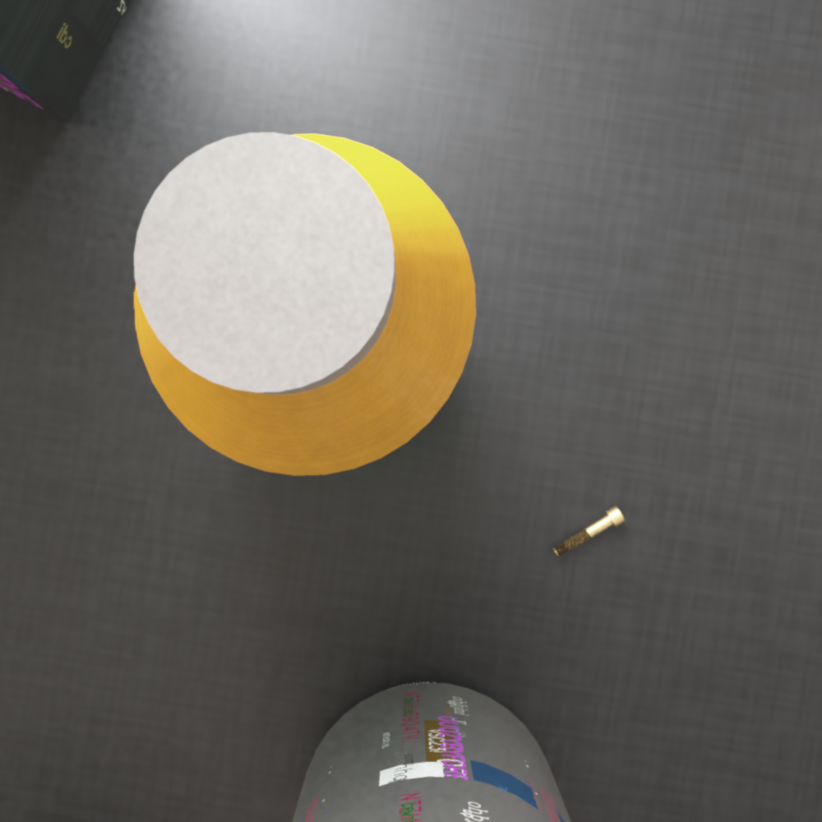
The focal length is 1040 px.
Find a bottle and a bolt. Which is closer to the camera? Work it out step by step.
Bottle: at (301, 301), depth ≈ 11.9 cm
Bolt: at (592, 530), depth ≈ 26.6 cm
Compare the depths: 11.9 < 26.6
Answer: bottle
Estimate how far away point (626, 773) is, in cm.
26.9
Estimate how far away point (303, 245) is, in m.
0.119
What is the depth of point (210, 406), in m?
0.151
